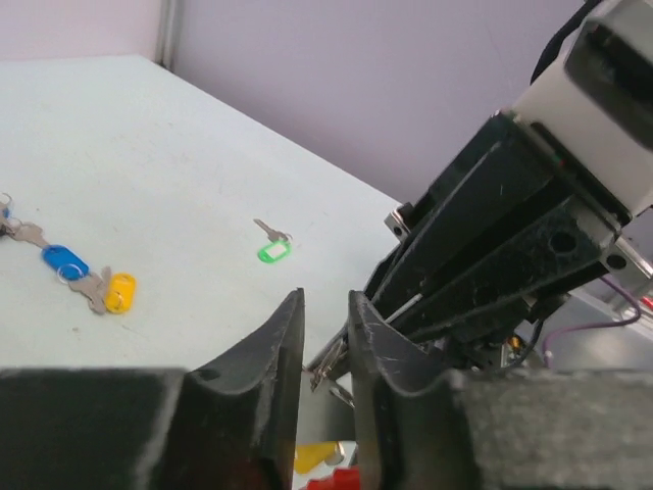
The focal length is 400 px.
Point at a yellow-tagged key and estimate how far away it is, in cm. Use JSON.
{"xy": [120, 291], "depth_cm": 36.0}
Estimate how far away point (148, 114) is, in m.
0.634
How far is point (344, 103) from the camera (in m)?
0.761
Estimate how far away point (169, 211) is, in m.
0.478
